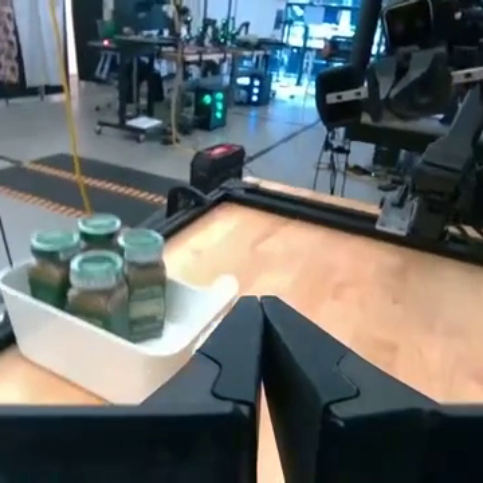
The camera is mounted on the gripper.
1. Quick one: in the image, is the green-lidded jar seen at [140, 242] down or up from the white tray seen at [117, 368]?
up
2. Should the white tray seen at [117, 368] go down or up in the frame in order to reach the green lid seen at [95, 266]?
up
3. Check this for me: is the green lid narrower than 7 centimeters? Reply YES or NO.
YES
